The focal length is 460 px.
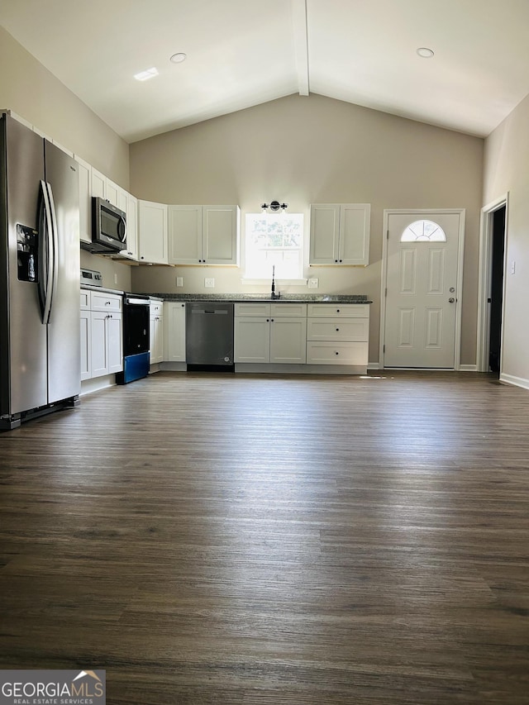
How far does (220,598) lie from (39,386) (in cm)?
229

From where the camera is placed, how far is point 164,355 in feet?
18.6

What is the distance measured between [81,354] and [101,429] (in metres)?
1.19

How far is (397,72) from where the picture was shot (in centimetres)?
487

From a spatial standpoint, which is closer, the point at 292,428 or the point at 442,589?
the point at 442,589

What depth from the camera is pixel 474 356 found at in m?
5.99

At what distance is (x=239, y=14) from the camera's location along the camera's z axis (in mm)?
4098

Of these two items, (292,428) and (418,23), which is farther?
(418,23)

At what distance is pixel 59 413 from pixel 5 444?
796 mm

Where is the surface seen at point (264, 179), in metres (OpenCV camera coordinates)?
(0.01, -2.25, 6.03)

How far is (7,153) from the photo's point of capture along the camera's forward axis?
2.54 m

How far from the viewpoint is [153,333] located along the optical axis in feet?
17.3

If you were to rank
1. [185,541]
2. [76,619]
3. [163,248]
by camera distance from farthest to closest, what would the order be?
[163,248] > [185,541] > [76,619]

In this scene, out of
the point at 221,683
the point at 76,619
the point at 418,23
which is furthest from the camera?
the point at 418,23

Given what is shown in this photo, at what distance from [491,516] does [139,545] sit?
3.67 feet

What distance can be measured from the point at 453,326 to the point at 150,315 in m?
3.83

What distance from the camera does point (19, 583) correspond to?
3.59ft

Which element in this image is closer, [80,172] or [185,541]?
[185,541]

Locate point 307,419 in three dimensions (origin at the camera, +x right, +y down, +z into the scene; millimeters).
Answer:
(277, 436, 3010)

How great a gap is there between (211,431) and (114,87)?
154 inches

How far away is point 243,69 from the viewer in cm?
504

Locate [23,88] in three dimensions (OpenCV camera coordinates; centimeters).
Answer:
(-196, -214, 376)

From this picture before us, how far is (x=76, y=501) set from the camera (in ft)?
5.28
